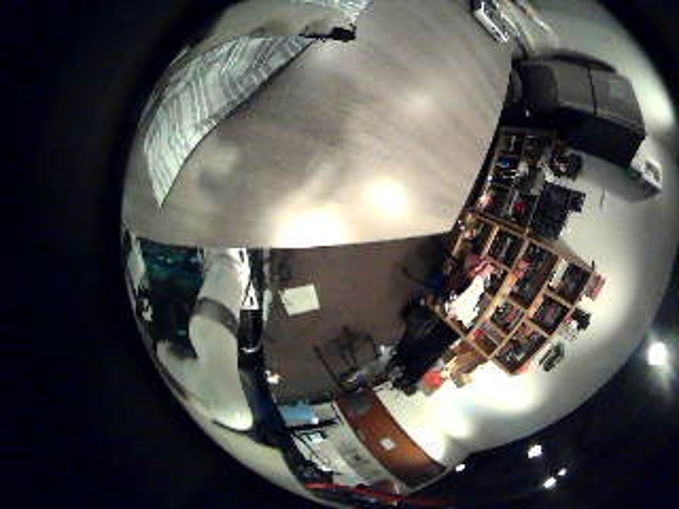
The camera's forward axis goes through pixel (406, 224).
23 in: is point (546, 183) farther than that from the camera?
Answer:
yep
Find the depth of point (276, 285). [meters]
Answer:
0.700 m
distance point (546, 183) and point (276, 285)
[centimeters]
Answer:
243.3 cm
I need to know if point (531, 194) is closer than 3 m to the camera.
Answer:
yep
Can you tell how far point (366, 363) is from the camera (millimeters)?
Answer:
1249 mm
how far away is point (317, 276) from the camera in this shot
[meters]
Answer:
1.114 m
